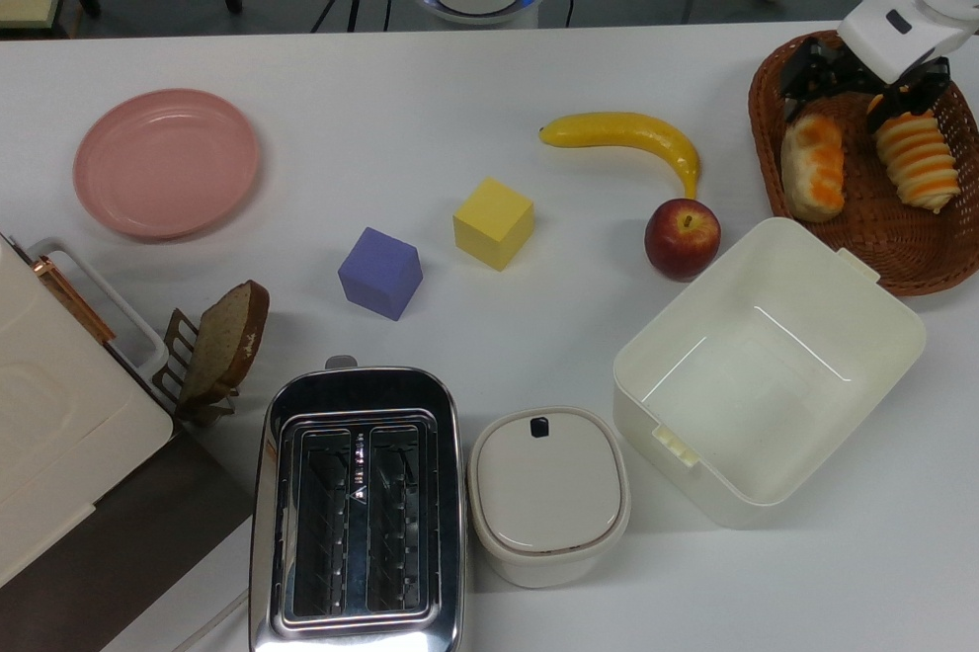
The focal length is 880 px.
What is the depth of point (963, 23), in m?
0.683
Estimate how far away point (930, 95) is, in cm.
82.7
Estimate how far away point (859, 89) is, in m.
0.827
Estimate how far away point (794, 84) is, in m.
0.825
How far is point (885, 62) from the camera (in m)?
0.688
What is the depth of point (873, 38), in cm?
68.7
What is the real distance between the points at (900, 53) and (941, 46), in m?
0.044
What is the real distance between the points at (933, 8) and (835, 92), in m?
0.151
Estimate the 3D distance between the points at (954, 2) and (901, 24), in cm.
3.9
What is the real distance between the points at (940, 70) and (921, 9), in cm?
14.3
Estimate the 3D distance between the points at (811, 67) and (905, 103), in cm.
12.3
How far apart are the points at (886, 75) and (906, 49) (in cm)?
2.3
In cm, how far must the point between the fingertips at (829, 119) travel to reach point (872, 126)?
4.3
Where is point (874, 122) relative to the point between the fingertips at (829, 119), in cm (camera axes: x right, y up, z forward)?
4.3, -0.6, -1.0
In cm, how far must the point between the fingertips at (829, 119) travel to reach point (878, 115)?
4.7
